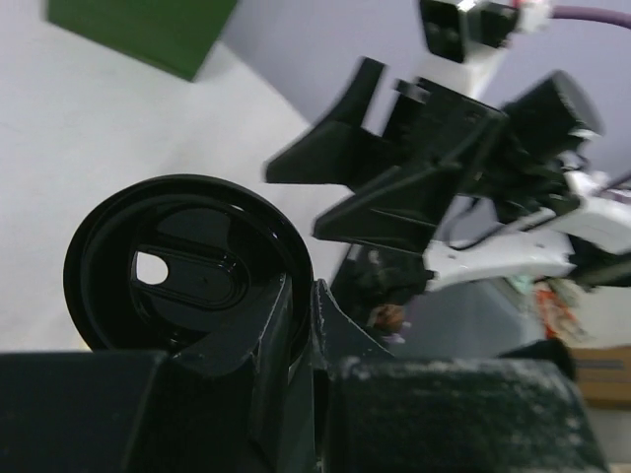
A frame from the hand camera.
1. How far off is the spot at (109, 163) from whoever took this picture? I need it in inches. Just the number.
19.6
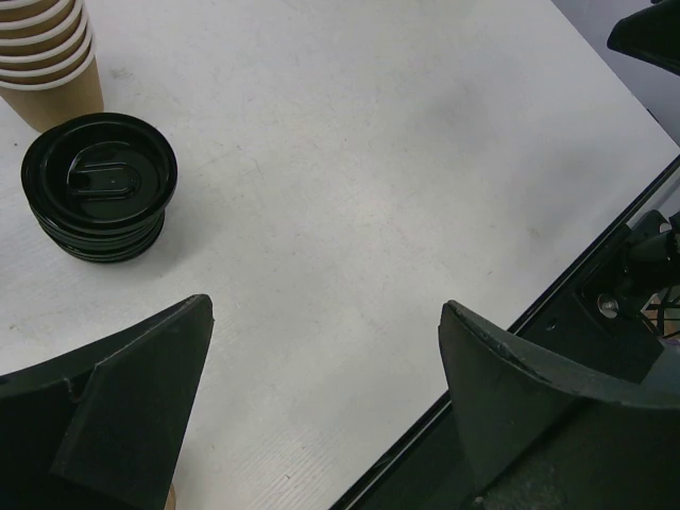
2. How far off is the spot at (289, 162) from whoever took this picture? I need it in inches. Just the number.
16.8
